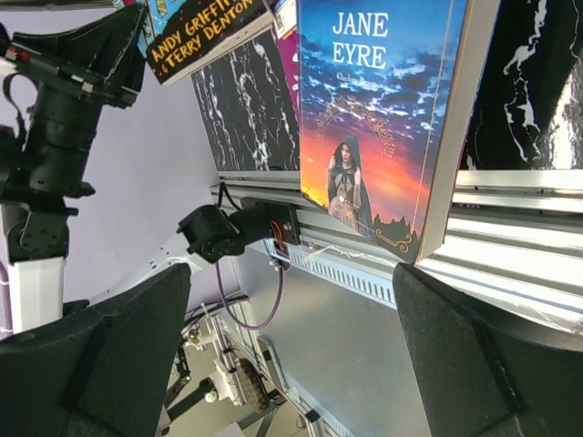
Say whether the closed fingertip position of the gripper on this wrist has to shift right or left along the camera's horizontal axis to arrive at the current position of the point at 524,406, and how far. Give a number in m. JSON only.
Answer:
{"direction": "right", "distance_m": 0.044}

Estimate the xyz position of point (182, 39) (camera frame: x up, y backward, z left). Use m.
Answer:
(0.173, -0.335, 0.107)

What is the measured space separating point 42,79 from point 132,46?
0.290 feet

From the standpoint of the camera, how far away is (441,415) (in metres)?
0.101

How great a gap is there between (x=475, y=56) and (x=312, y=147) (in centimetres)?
15.5

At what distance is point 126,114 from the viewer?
0.776 m

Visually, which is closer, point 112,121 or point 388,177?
point 388,177

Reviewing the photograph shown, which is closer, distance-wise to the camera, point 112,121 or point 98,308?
point 98,308

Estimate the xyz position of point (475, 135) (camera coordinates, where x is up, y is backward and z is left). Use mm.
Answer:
(69, -278, -142)

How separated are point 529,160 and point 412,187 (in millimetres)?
88

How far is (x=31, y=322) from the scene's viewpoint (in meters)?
0.452

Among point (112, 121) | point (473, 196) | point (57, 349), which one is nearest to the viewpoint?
point (57, 349)

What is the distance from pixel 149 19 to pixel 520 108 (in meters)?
0.330

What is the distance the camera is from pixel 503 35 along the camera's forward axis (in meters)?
0.239

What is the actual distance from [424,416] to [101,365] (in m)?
0.481

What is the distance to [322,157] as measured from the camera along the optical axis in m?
0.317

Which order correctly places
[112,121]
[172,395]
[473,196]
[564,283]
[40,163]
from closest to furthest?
1. [564,283]
2. [473,196]
3. [40,163]
4. [112,121]
5. [172,395]

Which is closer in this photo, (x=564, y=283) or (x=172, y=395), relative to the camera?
(x=564, y=283)

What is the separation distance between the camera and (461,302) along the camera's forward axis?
0.316 feet

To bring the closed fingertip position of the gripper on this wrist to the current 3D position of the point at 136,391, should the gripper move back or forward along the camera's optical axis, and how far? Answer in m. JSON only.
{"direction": "back", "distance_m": 0.052}

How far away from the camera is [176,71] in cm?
34.7

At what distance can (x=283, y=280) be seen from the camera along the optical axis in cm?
69.8

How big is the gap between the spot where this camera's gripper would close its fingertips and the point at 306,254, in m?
0.429

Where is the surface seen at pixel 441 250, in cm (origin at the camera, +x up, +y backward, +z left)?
(-2.8, -34.5, -14.2)

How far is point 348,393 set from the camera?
2.040 ft

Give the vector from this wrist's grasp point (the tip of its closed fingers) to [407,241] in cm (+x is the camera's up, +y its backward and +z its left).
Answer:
(0.5, -11.8, -8.6)

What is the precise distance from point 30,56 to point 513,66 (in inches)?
15.98
